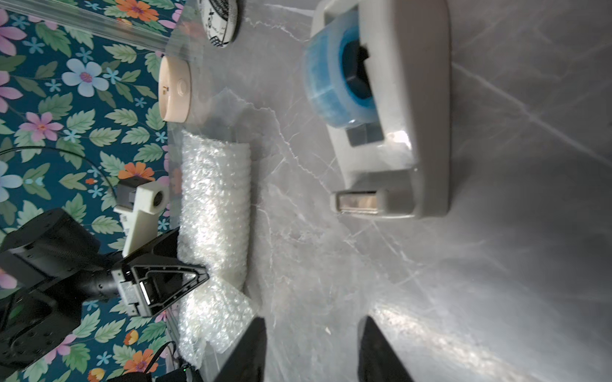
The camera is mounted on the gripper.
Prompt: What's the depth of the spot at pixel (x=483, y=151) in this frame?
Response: Approx. 11.9 centimeters

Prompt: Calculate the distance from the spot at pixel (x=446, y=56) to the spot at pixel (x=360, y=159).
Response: Approx. 6.3 centimeters

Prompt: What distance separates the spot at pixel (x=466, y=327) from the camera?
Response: Approx. 12.6 centimeters

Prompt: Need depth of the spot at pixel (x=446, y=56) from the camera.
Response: Approx. 12.6 centimeters

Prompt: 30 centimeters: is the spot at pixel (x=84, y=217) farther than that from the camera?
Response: Yes

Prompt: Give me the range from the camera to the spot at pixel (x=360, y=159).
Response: Approx. 13.7 centimeters

